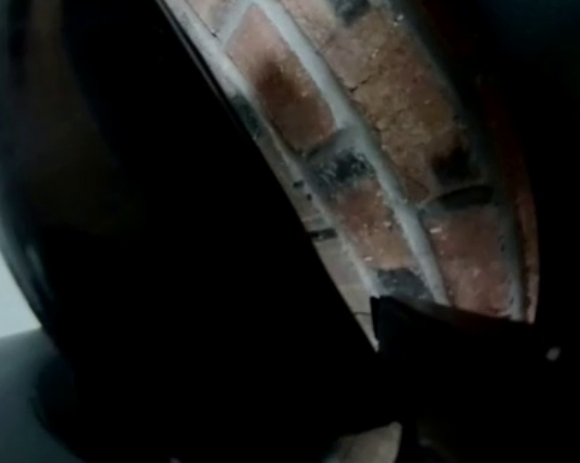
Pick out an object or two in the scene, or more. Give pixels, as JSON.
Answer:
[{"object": "dark chair panel", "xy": [133, 185]}]

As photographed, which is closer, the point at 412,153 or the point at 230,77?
the point at 412,153

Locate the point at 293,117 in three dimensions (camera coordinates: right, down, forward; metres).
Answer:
(0.003, -0.077, 0.139)

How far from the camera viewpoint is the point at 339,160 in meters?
0.143

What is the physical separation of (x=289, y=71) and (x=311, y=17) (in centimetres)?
3.6

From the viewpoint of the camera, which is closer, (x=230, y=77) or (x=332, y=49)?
(x=332, y=49)

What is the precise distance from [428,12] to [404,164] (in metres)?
0.081

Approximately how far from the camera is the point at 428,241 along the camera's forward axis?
0.471 feet

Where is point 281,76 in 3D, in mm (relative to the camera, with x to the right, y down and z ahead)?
(-4, -100, 123)

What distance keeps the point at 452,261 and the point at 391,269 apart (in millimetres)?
49

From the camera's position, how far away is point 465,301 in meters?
0.155

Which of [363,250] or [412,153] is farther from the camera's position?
[363,250]

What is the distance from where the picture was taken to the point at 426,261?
6.06 inches

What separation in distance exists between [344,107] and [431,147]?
0.054 meters

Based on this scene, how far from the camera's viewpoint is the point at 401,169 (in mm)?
123

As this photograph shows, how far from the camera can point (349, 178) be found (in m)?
0.147

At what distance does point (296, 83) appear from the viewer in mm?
121

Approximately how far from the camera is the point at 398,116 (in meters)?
0.104
